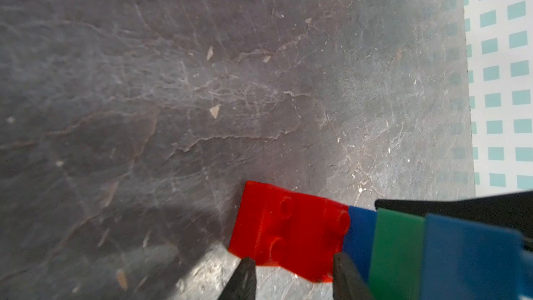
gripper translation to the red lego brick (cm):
left 0, up 0 and forward 2
